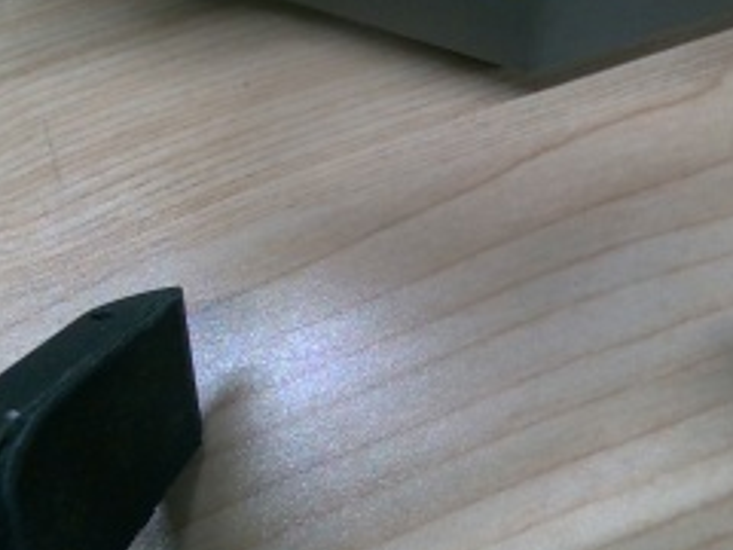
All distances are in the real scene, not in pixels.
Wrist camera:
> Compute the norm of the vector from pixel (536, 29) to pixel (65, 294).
0.088 m
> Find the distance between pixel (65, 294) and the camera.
0.116 m
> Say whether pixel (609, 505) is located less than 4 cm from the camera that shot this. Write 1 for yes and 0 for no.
0
